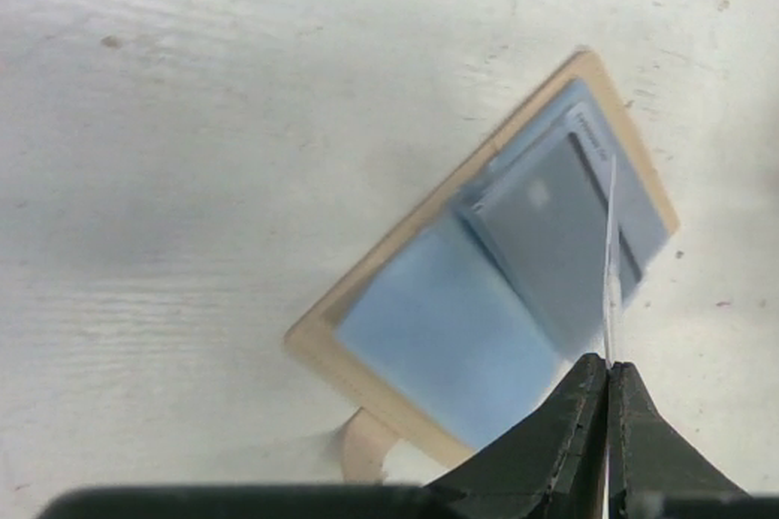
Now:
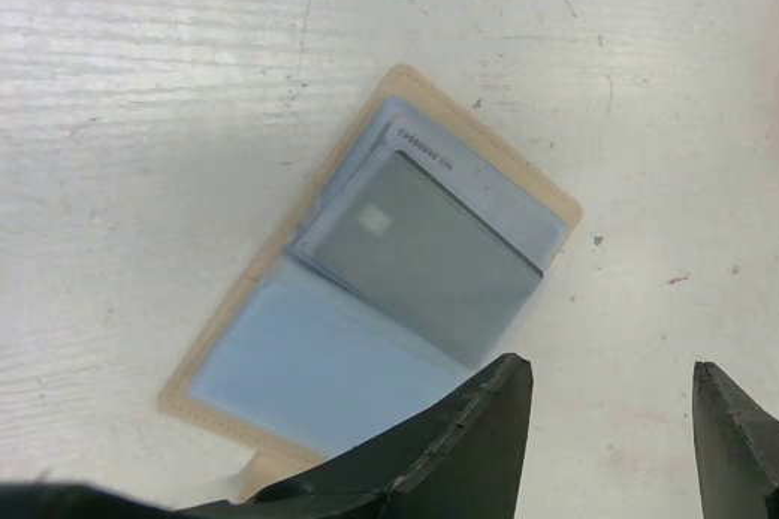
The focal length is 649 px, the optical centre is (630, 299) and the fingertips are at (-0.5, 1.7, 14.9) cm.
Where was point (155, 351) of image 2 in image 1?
[300, 285]
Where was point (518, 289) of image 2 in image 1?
[621, 288]
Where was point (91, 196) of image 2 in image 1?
[292, 107]
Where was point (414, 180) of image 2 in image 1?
[576, 164]
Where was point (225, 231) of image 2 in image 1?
[397, 172]
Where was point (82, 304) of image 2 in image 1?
[249, 219]
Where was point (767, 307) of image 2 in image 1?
[775, 342]
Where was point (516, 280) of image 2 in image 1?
[623, 279]
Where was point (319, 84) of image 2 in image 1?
[516, 49]
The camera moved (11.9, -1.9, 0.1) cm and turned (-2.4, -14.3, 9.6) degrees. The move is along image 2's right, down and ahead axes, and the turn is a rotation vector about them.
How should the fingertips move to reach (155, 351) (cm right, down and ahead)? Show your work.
Match in image 1: (300, 285)
Lens distortion: small
With the camera's turn undone = (300, 285) rotated by (2.4, 14.3, -9.6) degrees = (484, 298)
Parallax in x = 484 − 155 = 329 px
Pixels from centre = 484 − 630 = -146 px
Depth = (focal length × move right − pixels from centre × move ahead) / parallax = (649 × 11.9 − (-146) × 0.1) / 329 = (7723.1 − (-14.6)) / 329 = 7737.7 / 329 = 23.5 cm
Right of the camera ≈ -17.4 cm
Down from the camera ≈ 1.9 cm
From the fingertips = (right, down, depth) − fingertips = (-17.4, 1.9, 23.5) − (-0.5, 1.7, 14.9) = (-16.9, 0.2, 8.6) cm
Between the fingers? no
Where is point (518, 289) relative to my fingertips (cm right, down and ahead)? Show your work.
Match in image 1: (621, 288)
Lens distortion: small
With the camera's turn undone = (621, 288) rotated by (2.4, 14.3, -9.6) degrees = (781, 248)
Parallax in x = 781 − 518 = 263 px
Pixels from centre = 781 − 630 = 151 px
Depth = (focal length × move right − pixels from centre × move ahead) / parallax = (649 × 11.9 − 151 × 0.1) / 263 = (7723.1 − 15.1) / 263 = 7708 / 263 = 29.3 cm
Right of the camera = (x − centre x) × depth / focal length = (518 − 630) × 29.3 / 649 = -5.1 cm
Down from the camera = (y − centre y) × depth / focal length = (289 − 299) × 29.3 / 649 = -0.5 cm
From the fingertips = (right, down, depth) − fingertips = (-5.1, -0.5, 29.3) − (-0.5, 1.7, 14.9) = (-4.6, -2.2, 14.4) cm
Between the fingers? no
